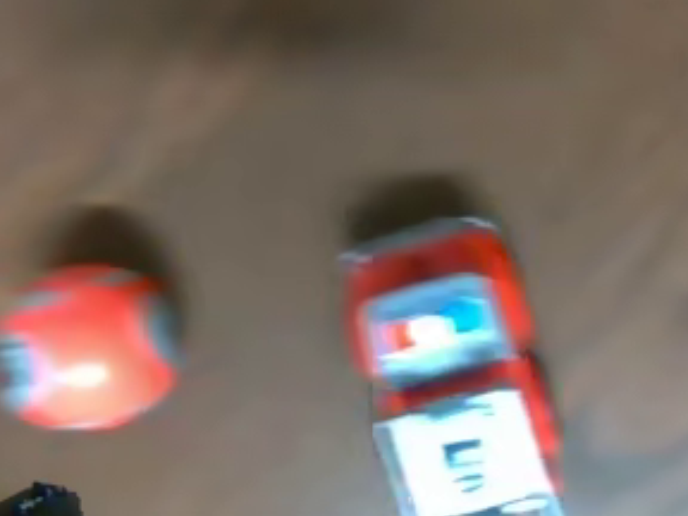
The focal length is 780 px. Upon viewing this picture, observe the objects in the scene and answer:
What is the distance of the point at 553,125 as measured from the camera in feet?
0.96

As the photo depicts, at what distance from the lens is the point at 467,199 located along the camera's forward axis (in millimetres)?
296

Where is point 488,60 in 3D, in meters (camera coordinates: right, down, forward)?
(0.056, -0.076, 0.296)

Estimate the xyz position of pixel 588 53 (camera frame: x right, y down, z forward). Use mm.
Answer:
(94, -78, 289)

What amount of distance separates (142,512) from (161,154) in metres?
0.14

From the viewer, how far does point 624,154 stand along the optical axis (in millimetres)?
286

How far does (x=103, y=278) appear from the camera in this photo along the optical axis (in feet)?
0.91

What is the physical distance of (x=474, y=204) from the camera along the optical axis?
0.30 m

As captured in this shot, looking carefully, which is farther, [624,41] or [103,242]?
[103,242]

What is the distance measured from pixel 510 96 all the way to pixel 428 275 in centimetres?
9.2

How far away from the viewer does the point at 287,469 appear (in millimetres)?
306

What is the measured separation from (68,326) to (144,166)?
0.262ft

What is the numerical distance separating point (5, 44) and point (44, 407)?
152mm

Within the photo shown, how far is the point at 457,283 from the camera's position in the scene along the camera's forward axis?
0.757 ft

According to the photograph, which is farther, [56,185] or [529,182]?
[56,185]

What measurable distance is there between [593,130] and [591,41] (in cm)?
3.4

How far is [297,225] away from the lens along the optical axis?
0.31 m

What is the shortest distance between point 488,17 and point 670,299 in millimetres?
129

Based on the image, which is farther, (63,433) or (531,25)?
(63,433)

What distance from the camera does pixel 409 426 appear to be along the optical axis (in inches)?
8.64

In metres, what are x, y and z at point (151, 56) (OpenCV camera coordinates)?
(-0.074, -0.079, 0.319)
